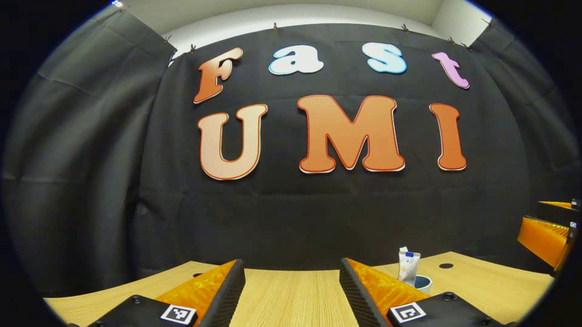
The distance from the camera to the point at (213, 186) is 733 millimeters.
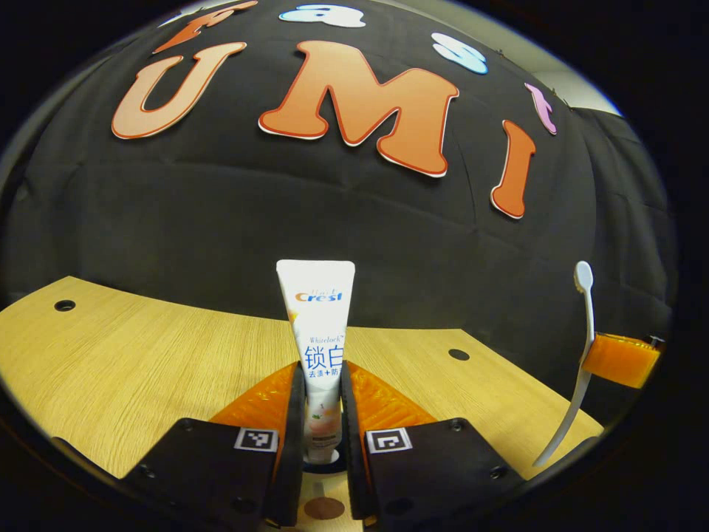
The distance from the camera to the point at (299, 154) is 354 millimeters.
